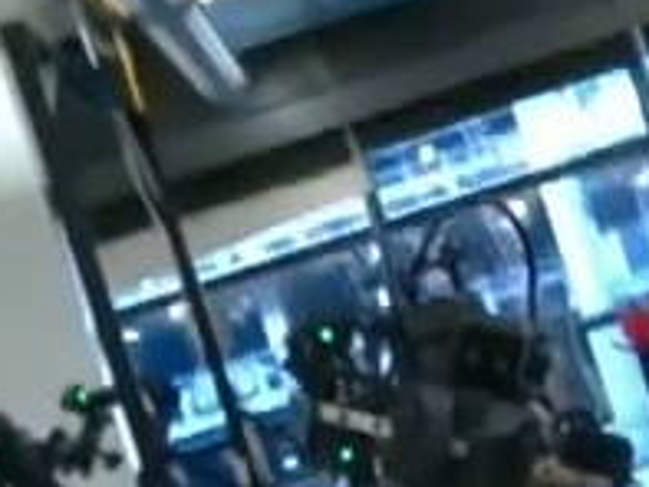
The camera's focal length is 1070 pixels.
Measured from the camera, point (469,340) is 64.0 centimetres away.
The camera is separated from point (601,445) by 58.9 centimetres.
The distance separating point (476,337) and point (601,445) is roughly 10.0 centimetres.
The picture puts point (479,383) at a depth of 62.5 centimetres.
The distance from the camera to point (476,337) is 63.9 centimetres.
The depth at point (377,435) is 59.3 centimetres.
